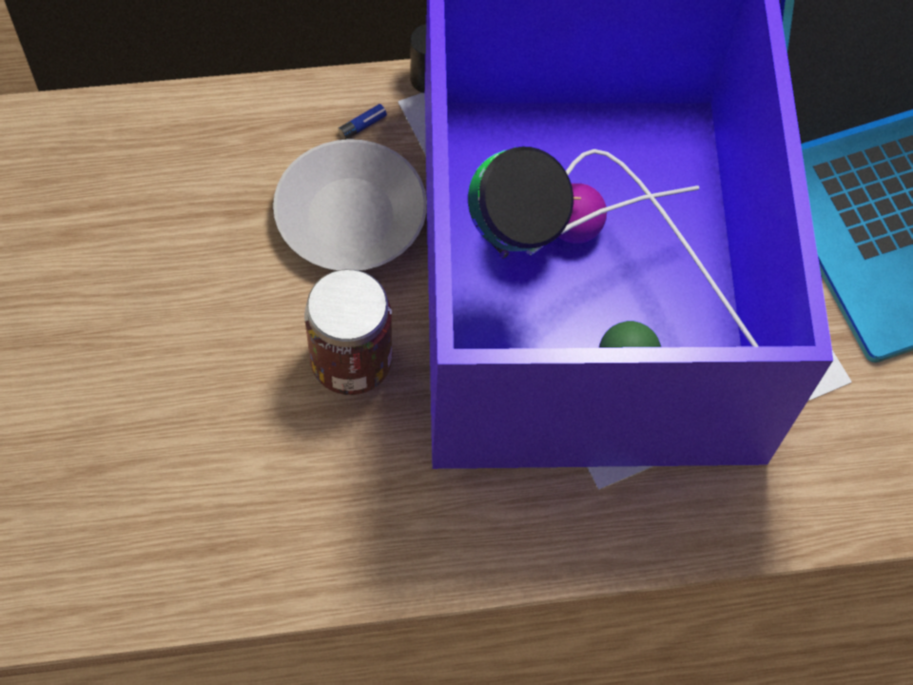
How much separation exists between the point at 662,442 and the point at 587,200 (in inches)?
9.67

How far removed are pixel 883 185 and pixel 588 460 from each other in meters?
0.421

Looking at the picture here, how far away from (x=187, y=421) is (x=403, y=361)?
202 mm

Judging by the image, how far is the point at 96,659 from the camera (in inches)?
47.67

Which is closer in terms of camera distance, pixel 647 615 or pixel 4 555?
pixel 4 555

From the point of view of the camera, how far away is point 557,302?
1359mm

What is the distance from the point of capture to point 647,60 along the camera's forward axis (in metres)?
1.397

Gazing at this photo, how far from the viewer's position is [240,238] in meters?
1.384

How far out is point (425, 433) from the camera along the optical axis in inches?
51.31

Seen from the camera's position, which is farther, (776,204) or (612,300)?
(612,300)

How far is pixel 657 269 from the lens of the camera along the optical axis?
1.378m

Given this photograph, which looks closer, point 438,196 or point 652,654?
point 438,196

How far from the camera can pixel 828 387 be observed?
1334 millimetres

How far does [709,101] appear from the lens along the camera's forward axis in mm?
1461

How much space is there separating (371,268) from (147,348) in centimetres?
22.0

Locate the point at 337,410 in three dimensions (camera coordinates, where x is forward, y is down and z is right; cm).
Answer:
(131.0, 6.1, -10.8)

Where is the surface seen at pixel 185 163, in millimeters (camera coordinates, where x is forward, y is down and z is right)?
(1418, -175, -264)

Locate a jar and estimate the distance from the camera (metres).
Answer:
(349, 332), 1.219 metres
